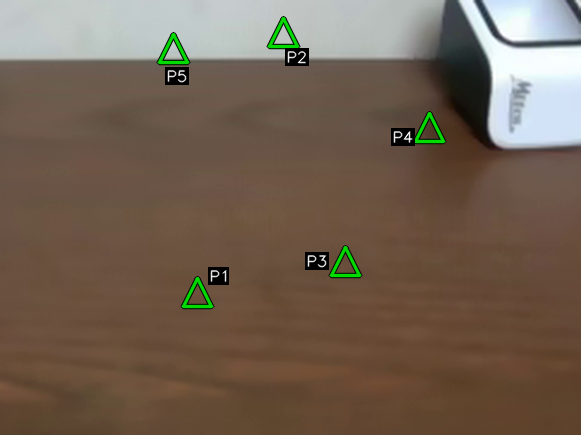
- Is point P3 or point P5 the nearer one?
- point P3
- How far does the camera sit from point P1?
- about 38.1 cm
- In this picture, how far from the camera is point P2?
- about 61.2 cm
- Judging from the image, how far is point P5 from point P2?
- about 8.8 cm
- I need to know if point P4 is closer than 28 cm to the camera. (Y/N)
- N
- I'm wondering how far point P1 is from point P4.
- about 23.2 cm
